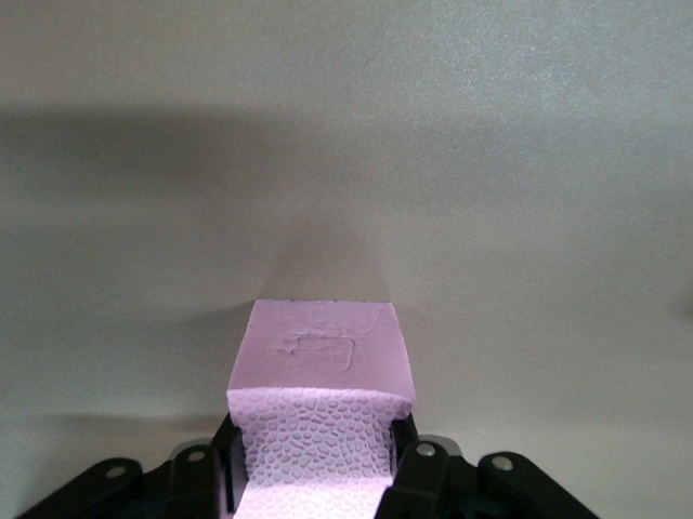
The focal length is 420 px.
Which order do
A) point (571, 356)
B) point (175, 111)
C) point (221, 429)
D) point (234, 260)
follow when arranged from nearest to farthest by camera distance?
point (221, 429) < point (175, 111) < point (234, 260) < point (571, 356)

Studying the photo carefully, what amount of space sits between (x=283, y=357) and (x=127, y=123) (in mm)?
103

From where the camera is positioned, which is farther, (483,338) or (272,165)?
(483,338)

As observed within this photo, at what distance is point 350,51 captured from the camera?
149mm

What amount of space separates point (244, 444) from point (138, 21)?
14.7 cm

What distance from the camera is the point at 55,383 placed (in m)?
0.19

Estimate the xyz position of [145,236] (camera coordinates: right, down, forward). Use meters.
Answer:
(-0.082, -0.010, 0.168)

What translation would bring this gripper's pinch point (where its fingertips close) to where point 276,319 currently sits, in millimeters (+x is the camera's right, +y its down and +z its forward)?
(-18, -36, 3)

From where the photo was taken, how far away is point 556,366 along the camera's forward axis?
201 mm

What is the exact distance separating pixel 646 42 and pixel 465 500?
16.9 cm

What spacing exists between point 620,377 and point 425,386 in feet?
0.32

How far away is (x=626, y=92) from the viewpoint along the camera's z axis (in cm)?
15.9

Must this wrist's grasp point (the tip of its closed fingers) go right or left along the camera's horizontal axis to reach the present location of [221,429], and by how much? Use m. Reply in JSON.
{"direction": "left", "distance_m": 0.029}

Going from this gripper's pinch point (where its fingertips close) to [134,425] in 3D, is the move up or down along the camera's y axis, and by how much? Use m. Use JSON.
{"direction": "down", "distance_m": 0.020}

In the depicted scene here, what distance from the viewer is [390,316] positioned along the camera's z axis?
0.17 m

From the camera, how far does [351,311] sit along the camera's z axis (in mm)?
176

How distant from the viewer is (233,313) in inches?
7.17

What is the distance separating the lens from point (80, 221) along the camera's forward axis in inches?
6.49

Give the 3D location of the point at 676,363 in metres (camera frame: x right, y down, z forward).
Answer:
(0.161, 0.050, 0.204)

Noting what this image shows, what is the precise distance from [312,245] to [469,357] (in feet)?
0.30

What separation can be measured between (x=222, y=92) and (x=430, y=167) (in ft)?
0.27

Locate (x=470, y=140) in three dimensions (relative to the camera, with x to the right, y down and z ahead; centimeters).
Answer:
(4.7, -4.7, 16.2)

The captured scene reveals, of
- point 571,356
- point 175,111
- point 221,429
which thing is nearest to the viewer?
point 221,429

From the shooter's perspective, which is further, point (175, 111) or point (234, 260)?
point (234, 260)

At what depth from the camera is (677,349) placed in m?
0.20

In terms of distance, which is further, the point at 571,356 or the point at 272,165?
the point at 571,356

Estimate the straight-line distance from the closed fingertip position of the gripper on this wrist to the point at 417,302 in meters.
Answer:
0.06
